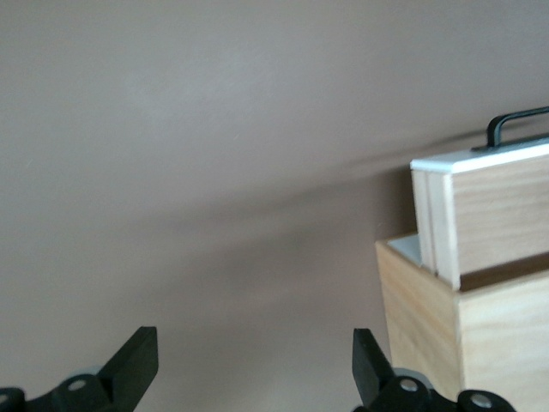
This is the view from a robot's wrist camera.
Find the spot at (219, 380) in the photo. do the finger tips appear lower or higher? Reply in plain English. The finger tips are higher in the photo.
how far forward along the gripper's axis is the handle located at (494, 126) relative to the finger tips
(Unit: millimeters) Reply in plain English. Moving straight along its axis, the tool tip reaches the level of the handle located at (494, 126) after 213 millimeters.
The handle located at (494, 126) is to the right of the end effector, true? Yep.
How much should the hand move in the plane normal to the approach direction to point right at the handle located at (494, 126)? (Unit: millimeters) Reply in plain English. In the tool frame, pointing the fingers straight at the handle located at (494, 126) calls for a shift of 250 millimeters right and 136 millimeters up.
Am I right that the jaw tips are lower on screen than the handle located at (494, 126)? Yep.
